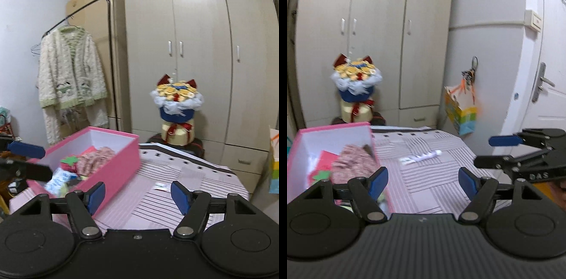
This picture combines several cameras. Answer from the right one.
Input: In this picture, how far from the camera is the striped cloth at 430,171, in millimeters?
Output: 447 millimeters
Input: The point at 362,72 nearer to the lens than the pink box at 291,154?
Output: No
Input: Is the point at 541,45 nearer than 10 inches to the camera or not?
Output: No
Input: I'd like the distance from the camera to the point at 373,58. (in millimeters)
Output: 870 millimeters
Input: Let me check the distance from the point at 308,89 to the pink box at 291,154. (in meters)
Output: 0.752 meters
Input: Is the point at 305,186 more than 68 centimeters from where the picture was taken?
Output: No
